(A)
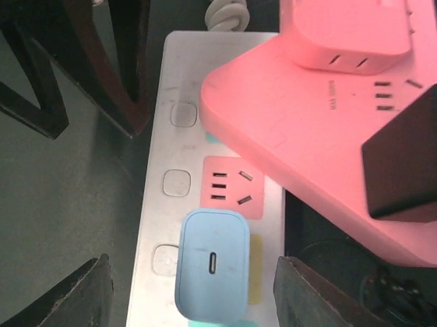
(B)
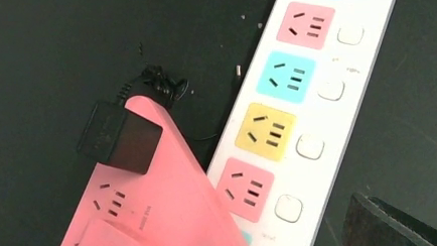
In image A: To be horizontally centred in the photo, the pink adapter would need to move left.
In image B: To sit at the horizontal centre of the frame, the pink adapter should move right.
